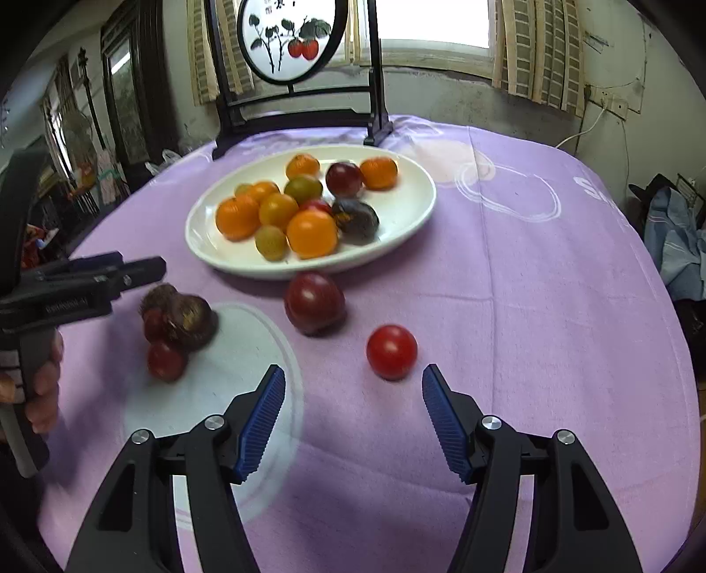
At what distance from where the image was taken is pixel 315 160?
0.30 metres

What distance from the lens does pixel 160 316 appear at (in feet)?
0.54

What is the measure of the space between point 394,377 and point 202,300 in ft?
0.47

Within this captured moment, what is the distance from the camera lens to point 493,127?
0.79 meters

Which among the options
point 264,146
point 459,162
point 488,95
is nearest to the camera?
point 459,162

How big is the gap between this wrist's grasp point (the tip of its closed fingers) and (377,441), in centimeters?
4.2

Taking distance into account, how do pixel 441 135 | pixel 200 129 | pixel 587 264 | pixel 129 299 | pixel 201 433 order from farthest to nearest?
pixel 200 129, pixel 441 135, pixel 129 299, pixel 587 264, pixel 201 433

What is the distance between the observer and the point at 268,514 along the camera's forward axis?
0.348 feet

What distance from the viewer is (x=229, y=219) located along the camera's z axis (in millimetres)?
225

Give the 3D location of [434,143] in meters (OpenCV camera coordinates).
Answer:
(0.131, -0.258, 0.380)

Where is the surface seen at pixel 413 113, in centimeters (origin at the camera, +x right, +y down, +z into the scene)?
(23.3, -73.6, 87.1)

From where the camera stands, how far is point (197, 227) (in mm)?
236

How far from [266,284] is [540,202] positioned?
1.070ft

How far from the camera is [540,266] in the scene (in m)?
0.20

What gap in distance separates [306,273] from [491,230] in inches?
7.31

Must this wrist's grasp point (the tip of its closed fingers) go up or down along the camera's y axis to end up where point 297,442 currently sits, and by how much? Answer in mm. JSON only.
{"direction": "down", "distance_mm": 43}

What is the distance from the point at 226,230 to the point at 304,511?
235 mm

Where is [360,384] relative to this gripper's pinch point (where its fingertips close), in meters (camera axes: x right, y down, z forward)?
(0.003, 0.013, 0.027)

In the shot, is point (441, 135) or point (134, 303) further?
point (441, 135)

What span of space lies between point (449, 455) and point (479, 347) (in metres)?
0.10

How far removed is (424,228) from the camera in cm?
24.8

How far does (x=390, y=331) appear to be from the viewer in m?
0.15

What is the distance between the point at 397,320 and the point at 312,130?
0.49m

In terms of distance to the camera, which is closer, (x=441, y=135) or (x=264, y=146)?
(x=441, y=135)

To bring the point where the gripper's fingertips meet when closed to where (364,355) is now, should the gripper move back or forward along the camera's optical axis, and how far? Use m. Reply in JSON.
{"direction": "forward", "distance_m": 0.039}

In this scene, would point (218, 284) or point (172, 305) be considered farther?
point (218, 284)

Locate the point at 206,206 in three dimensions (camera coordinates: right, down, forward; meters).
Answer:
(-0.169, -0.108, 0.264)
